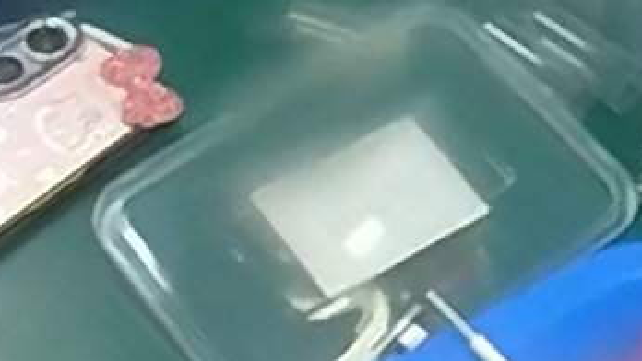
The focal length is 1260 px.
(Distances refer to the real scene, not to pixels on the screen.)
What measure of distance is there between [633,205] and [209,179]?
15.3 centimetres

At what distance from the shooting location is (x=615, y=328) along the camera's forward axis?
0.409 metres

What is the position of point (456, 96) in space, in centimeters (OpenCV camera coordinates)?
(5.0, -3.1, 47.9)

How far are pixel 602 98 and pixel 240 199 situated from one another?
0.152 metres

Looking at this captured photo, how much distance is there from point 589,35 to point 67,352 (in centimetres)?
24.7

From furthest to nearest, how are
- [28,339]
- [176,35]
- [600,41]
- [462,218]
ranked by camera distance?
[176,35] → [600,41] → [462,218] → [28,339]

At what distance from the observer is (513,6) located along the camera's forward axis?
0.524 metres

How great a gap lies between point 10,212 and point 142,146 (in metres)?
0.055

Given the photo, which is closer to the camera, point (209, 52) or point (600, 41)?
point (600, 41)

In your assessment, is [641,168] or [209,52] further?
[209,52]

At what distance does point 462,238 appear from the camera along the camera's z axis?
45.1cm

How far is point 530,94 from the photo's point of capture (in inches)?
19.06

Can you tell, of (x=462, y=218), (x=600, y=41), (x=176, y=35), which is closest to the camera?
(x=462, y=218)

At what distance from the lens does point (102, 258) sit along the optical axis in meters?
0.434

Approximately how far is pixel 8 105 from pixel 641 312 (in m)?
0.241

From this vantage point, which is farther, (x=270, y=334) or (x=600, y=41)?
(x=600, y=41)

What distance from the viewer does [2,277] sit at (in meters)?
0.427

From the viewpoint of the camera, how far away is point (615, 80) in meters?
0.506

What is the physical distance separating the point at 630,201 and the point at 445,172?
0.221 ft

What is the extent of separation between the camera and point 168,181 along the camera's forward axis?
0.455 metres

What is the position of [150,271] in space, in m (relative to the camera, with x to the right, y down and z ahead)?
(-0.059, 0.032, 0.435)

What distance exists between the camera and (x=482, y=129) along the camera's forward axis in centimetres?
47.3

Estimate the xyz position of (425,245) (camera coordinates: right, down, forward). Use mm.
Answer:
(36, 23, 448)
